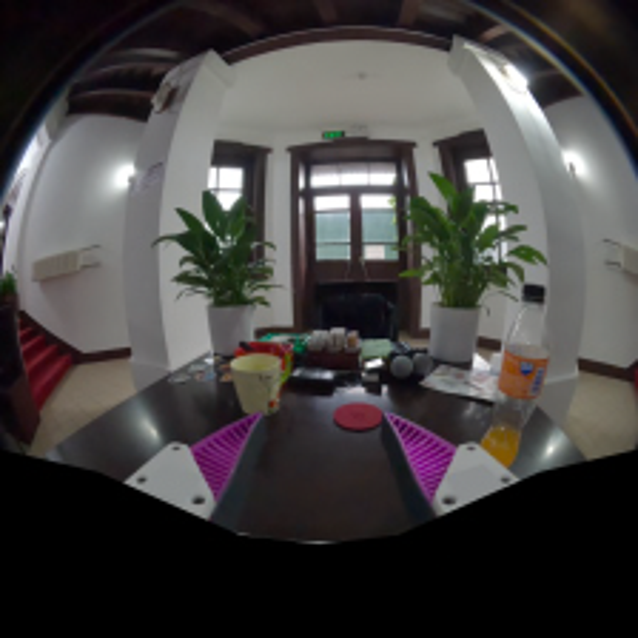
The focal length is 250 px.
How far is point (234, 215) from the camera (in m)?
0.649
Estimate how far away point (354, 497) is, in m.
0.231
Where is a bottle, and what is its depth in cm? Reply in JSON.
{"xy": [525, 354], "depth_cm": 17.9}
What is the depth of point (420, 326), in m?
3.562
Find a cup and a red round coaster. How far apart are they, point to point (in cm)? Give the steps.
Cup: pixel (254, 377), depth ≈ 39.6 cm
Red round coaster: pixel (357, 417), depth ≈ 40.7 cm
Gap in the image plane ≈ 18.9 cm
Depth gap = 40.7 − 39.6 = 1.1 cm
Straight-line distance = √(gap in the image plane² + depth gap²) = √(18.9² + 1.1²) = 18.9 cm
